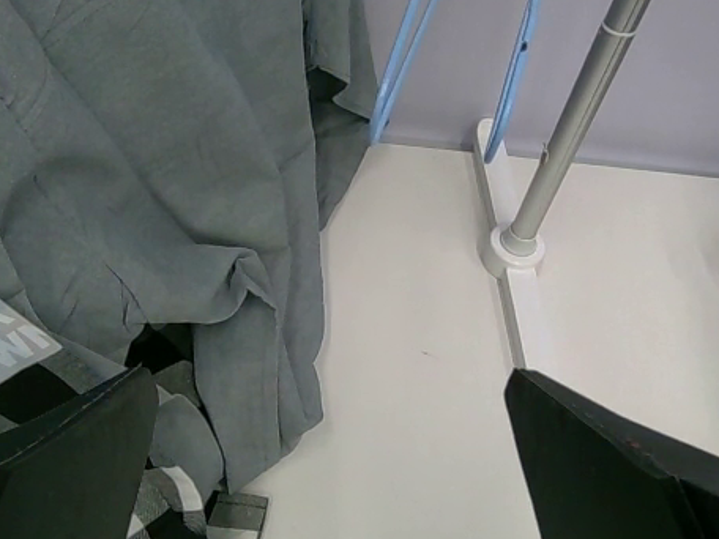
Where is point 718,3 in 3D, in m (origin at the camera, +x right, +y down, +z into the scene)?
(0.342, -0.253, 0.609)

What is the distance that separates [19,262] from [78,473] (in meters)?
0.216

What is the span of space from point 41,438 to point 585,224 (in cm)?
65.4

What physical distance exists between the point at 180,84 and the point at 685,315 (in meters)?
0.519

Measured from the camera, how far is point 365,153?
656mm

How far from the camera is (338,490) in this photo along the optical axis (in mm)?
462

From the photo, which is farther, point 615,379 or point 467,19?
point 467,19

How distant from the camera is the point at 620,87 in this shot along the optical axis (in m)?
0.686

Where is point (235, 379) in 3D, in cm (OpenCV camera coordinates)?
(-8.4, 7.4, 41.0)

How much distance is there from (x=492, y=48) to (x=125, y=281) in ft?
1.558

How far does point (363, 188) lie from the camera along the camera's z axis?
66.8 centimetres

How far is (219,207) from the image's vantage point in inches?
16.58

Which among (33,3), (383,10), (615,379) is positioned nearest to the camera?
(33,3)

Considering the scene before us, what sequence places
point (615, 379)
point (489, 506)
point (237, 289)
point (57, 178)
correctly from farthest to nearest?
point (615, 379) > point (489, 506) > point (237, 289) > point (57, 178)

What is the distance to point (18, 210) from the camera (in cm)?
27.8

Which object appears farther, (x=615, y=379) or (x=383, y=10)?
(x=383, y=10)

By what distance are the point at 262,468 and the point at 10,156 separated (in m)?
0.277

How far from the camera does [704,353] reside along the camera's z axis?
0.584 m

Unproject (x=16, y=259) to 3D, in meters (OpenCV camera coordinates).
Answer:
(-0.161, -0.005, 0.282)

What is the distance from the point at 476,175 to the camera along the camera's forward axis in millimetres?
697

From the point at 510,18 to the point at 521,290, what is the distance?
0.271m

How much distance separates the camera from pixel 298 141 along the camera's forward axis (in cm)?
53.5

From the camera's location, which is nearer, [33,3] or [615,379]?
[33,3]
